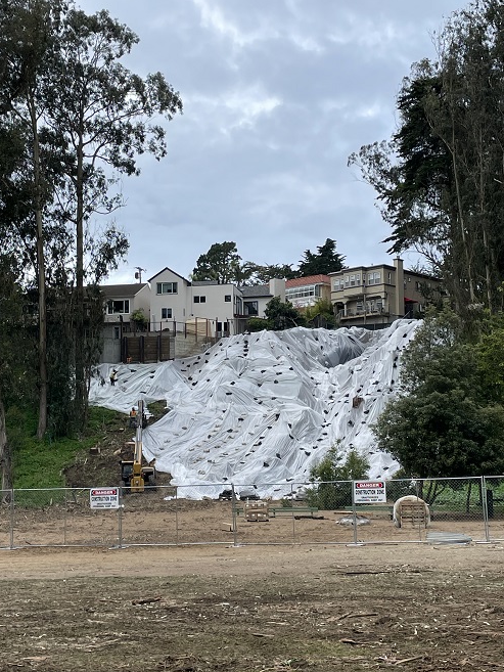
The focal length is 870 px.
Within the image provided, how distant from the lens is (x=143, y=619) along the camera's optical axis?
13603mm

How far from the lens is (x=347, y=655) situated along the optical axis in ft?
35.6

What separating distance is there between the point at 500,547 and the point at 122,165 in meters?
39.3

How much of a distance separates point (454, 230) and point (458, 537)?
3018cm

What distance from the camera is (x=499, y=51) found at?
49620 mm

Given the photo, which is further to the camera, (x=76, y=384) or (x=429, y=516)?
(x=76, y=384)

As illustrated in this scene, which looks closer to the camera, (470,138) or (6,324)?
(6,324)

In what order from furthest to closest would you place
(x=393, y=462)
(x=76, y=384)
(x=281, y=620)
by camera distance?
(x=76, y=384) → (x=393, y=462) → (x=281, y=620)

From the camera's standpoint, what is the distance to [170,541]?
2604 cm

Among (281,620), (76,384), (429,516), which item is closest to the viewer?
(281,620)

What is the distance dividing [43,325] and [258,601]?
37690mm

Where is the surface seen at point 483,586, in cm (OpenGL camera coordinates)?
(428, -464, -1613)

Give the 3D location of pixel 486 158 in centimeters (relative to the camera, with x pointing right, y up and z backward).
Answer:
(1374, 1044, -5113)

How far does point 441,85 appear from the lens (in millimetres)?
53404

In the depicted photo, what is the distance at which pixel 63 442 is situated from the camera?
48735 mm

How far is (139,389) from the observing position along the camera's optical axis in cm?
5595

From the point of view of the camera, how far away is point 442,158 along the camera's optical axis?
183 feet

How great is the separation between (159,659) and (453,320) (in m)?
28.3

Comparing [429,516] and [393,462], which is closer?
[429,516]

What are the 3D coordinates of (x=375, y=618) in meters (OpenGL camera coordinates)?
(1.87, -4.26, -13.15)

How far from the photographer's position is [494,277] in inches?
1931

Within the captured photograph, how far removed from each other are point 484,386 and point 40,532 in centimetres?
1794

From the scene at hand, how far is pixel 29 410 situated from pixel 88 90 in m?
19.9
